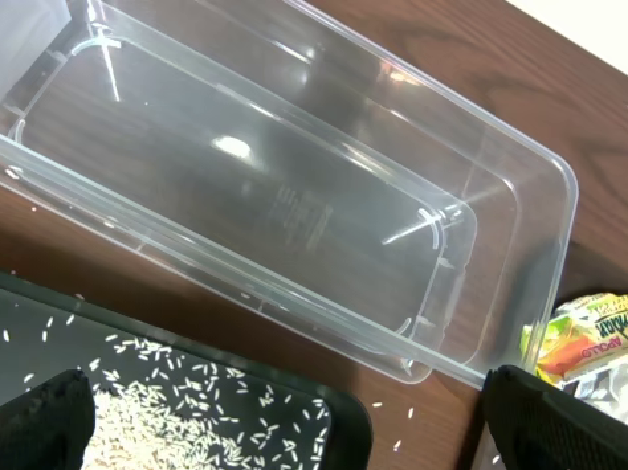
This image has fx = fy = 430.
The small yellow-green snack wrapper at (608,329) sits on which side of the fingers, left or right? right
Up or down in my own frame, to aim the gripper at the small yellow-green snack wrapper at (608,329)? down
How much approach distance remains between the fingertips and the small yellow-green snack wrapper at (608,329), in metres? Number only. 0.19
